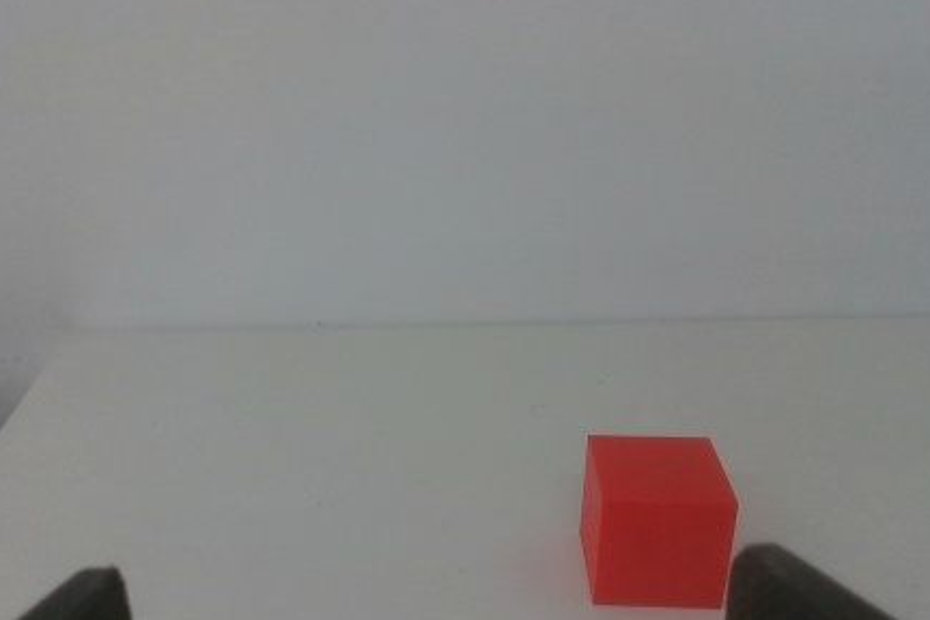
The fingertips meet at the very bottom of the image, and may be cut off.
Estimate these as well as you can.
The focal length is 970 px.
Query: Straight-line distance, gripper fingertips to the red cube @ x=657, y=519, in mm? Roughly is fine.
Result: 271
